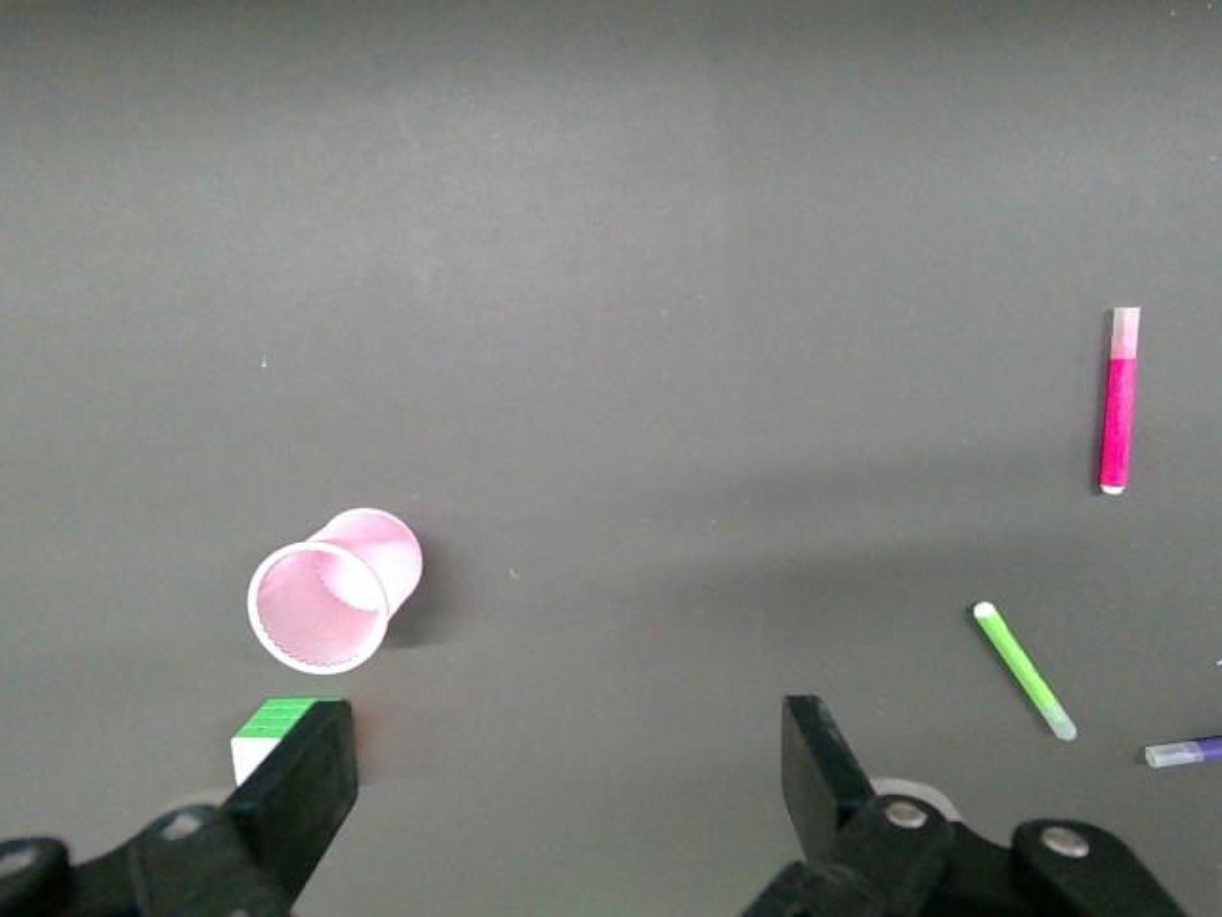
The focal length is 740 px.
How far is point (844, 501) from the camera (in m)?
0.55
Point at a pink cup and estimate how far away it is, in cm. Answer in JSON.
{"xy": [335, 593], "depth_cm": 55.8}
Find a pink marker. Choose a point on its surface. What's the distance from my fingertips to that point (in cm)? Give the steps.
Where the fingertips would meet: pixel (570, 746), depth ~ 16.4 cm
Pink marker: pixel (1119, 400), depth ~ 51.6 cm
Forward = object depth - fingertip depth = 51.6 - 16.4 = 35.2 cm
Right of the fingertips ~ 36.4 cm
Down from the fingertips ~ -10.9 cm
Total distance = sqrt(forward**2 + right**2 + down**2) = sqrt(35.2**2 + 36.4**2 + (-10.9)**2) = 51.8 cm
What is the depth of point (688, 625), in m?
0.57
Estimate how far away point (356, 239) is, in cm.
51.9
